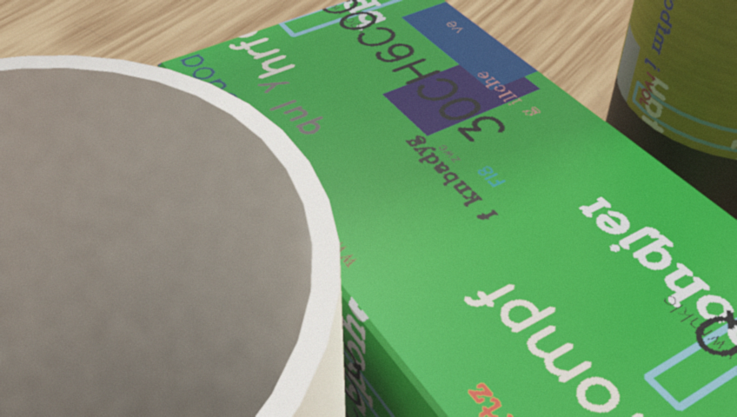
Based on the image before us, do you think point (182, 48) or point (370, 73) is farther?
point (182, 48)

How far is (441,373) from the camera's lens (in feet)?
0.407

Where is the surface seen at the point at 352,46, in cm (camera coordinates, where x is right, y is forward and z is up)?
(-0.3, 18.3, 3.4)

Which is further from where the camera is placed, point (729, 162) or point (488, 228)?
point (729, 162)

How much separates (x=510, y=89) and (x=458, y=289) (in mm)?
54

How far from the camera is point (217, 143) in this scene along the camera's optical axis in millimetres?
122

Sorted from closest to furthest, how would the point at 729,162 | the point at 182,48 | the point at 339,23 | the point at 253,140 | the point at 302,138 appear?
1. the point at 253,140
2. the point at 302,138
3. the point at 339,23
4. the point at 729,162
5. the point at 182,48

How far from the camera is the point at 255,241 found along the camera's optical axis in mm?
130

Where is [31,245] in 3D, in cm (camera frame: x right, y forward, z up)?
(-5.6, 14.6, -0.6)

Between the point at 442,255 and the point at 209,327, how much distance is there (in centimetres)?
4.7

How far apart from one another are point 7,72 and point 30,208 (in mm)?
26

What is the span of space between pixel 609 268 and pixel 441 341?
0.101 feet

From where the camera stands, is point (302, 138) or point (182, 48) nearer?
point (302, 138)

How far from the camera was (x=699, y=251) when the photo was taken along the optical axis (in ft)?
0.462

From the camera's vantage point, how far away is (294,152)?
0.110m

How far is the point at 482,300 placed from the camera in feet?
0.439

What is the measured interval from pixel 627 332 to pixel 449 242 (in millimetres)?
31

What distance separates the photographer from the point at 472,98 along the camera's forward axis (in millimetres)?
170

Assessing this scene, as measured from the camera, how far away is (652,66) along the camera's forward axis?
216 mm

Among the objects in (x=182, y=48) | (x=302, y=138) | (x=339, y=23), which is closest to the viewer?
(x=302, y=138)

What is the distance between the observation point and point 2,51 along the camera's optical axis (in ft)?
1.044

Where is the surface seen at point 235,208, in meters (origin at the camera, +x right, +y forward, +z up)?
(-0.020, 0.130, 0.000)

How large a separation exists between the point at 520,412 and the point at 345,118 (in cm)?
6.9
